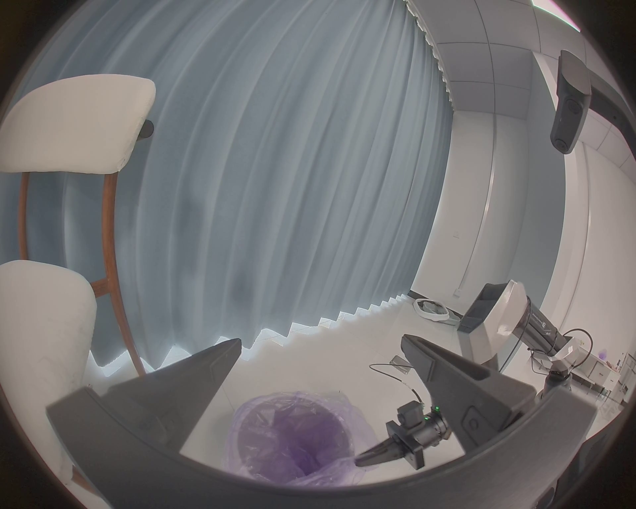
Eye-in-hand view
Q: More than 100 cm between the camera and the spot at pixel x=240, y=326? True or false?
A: false
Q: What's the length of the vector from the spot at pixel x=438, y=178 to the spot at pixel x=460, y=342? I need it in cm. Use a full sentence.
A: In the real scene, the spot at pixel x=438, y=178 and the spot at pixel x=460, y=342 are separated by 163.5 cm, point to point.
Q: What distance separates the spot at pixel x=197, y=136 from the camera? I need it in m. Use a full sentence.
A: In this image, the depth of the spot at pixel x=197, y=136 is roughly 0.329 m.
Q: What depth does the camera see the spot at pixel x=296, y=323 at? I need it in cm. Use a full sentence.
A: The spot at pixel x=296, y=323 has a depth from the camera of 88.6 cm.
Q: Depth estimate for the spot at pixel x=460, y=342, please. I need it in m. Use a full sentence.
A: In camera coordinates, the spot at pixel x=460, y=342 has a depth of 1.146 m.
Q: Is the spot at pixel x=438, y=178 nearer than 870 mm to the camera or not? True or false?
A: false
